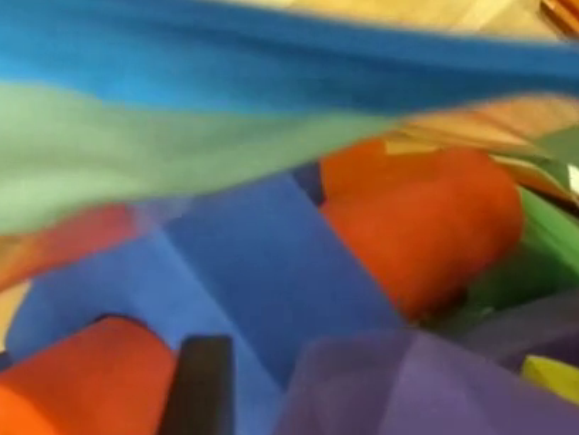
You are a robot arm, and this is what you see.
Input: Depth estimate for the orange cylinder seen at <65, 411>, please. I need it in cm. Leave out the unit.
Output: 18.5
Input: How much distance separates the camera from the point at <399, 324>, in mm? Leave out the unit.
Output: 202
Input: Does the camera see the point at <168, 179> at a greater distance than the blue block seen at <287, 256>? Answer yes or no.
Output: no
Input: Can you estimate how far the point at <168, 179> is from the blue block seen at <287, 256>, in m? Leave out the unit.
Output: 0.089
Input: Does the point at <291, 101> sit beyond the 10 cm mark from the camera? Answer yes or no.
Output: no
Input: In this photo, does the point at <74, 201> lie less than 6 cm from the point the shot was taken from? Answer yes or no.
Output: no
